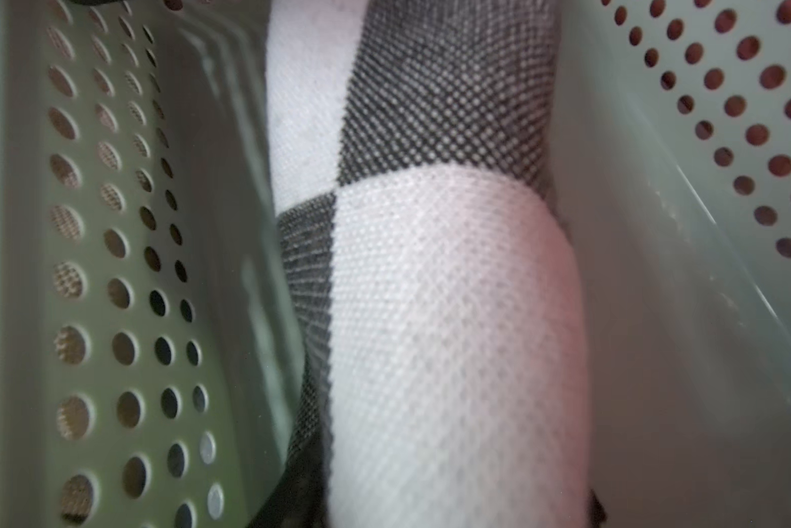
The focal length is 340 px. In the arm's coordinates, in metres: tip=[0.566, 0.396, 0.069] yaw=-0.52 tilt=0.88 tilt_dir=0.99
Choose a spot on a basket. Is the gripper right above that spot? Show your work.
Basket: at (728, 158)
Spot straight below the gripper: (404, 429)
Offset right in the picture ≈ 0.147 m
Offset up in the picture ≈ 0.106 m
Picture right, in the arm's axes = (cos(yaw), sin(yaw)) = (cos(-0.52), sin(-0.52)) = (0.868, -0.497)
Picture up, in the arm's axes = (-sin(yaw), cos(yaw)) = (0.497, 0.868)
Move = offset right × picture right + offset up × picture up = 0.147 × (0.868, -0.497) + 0.106 × (0.497, 0.868) = (0.180, 0.019) m
Goal = tip + move = (0.566, 0.396) + (0.180, 0.019) = (0.746, 0.415) m
Distance to move = √(0.180² + 0.019²) = 0.181 m
Lined up (within 0.02 m)? 0.181 ≥ 0.02, so no
